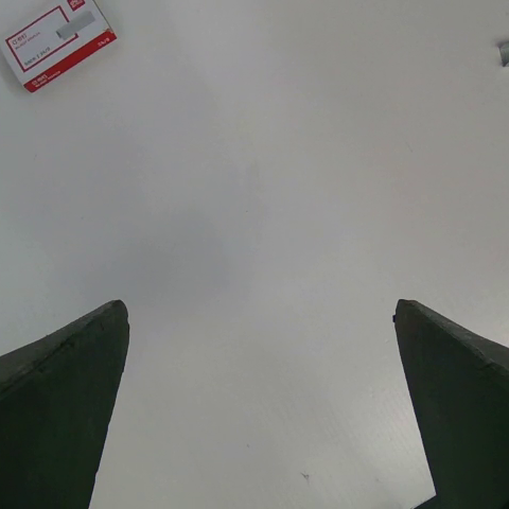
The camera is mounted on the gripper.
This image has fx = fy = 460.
### How far laterally do the gripper fingers have to travel to be aligned with the red-and-white box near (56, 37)?
A. right by 0.133 m B. left by 0.133 m
B

### After going 0.29 m forward, am I still short of the red-and-white box?
A. No B. Yes
A

